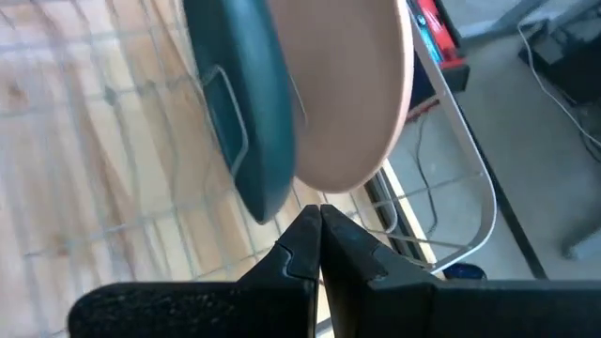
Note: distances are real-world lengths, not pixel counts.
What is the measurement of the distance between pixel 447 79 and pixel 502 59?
945mm

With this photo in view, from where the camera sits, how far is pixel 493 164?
4.802 ft

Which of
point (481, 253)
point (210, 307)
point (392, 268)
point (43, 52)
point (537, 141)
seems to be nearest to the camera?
point (210, 307)

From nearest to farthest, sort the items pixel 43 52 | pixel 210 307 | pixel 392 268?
pixel 210 307
pixel 392 268
pixel 43 52

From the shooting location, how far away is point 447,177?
137.2 cm

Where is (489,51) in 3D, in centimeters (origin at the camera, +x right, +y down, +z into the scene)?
(104.9, -63.6, 166.3)

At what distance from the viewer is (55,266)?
0.794 ft

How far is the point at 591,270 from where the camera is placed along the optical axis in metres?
1.452

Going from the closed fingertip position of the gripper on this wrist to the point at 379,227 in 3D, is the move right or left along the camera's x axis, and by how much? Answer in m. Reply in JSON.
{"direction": "right", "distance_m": 0.075}

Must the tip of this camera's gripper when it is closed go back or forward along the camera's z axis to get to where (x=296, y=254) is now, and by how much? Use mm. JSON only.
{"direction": "back", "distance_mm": 40}

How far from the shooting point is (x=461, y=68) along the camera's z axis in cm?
103.0

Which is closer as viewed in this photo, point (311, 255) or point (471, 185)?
point (311, 255)

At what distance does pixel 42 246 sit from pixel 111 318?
0.927 ft

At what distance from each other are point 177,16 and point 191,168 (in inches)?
6.71

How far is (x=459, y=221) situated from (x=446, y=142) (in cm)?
36.6

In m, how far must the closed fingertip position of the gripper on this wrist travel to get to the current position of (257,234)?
0.193

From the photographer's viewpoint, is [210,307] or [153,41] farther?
[153,41]

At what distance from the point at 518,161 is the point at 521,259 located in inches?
18.77

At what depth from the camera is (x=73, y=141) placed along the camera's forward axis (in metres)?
0.269

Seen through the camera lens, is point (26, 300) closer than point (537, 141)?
Yes

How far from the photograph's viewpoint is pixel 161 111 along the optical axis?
29.6 centimetres

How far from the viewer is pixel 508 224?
1.396 m

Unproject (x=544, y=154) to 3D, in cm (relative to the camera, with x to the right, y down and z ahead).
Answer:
(127.5, -6.3, 157.1)

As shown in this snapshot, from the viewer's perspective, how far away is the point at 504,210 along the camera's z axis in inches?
55.49

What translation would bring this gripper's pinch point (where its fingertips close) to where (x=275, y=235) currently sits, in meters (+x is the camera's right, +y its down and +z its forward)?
(-0.034, 0.048, 0.186)

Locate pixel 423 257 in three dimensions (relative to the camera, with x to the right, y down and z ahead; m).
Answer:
(0.129, 0.095, 0.316)

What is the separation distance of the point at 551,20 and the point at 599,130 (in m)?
0.680
